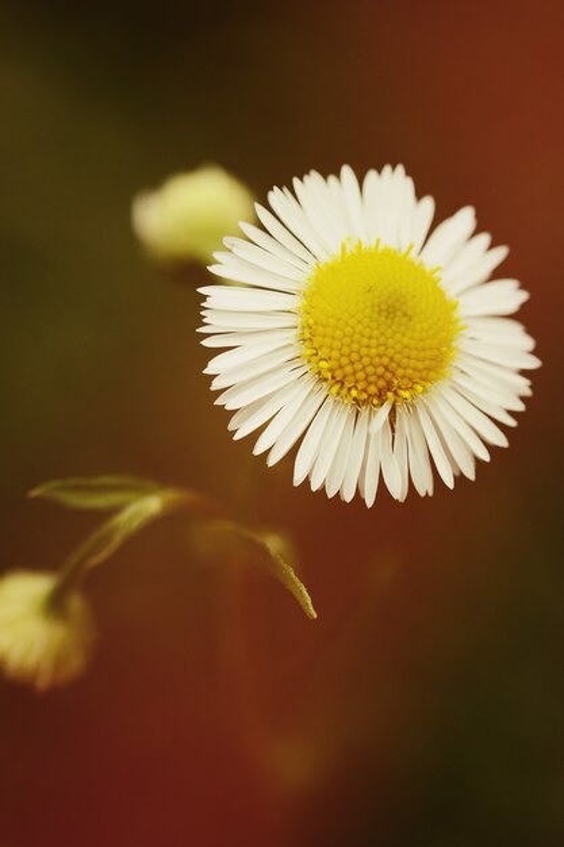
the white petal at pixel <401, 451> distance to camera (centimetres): 7.2
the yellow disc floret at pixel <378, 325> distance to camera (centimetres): 7.1
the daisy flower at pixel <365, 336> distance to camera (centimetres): 7.1
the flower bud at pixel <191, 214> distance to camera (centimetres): 8.0
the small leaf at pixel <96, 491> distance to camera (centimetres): 7.6
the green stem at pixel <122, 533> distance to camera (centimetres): 7.3
